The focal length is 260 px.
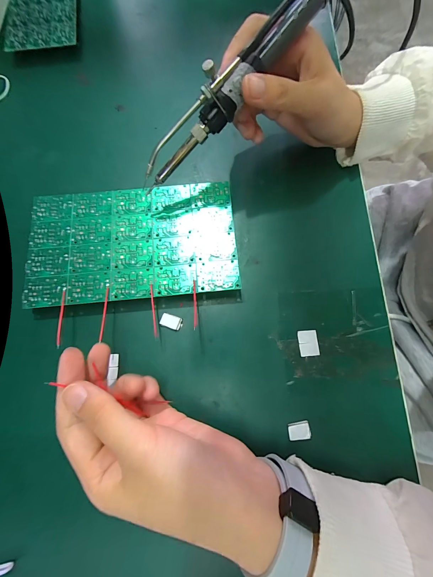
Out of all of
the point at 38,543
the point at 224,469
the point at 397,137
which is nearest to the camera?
the point at 224,469

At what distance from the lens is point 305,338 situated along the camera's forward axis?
20.7 cm

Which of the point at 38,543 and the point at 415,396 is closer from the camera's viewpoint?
the point at 38,543

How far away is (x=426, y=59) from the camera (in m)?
0.209

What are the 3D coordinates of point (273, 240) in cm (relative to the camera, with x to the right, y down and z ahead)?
(5.2, -4.4, 23.5)

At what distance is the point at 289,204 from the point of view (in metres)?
0.249

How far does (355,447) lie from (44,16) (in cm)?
92.4

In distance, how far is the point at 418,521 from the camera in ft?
0.448

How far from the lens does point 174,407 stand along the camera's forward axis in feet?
0.620

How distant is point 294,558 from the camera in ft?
0.383

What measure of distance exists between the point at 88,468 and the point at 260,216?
0.222 metres

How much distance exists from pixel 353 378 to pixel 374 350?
2.9 centimetres

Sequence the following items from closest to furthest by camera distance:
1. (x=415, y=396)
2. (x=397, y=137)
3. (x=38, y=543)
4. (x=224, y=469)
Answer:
(x=224, y=469) → (x=38, y=543) → (x=397, y=137) → (x=415, y=396)

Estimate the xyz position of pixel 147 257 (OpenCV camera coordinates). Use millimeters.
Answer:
(-58, -26, 216)

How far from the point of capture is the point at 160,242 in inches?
8.66

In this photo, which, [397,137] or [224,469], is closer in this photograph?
[224,469]

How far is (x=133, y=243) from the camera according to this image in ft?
0.722

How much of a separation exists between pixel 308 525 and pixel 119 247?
216 mm

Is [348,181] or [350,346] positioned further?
[348,181]

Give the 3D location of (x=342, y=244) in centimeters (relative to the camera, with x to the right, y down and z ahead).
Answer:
(11.3, -3.9, 23.2)

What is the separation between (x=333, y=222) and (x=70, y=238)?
0.771ft

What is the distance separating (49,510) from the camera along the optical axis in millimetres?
198

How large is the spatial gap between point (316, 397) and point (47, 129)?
0.373 metres
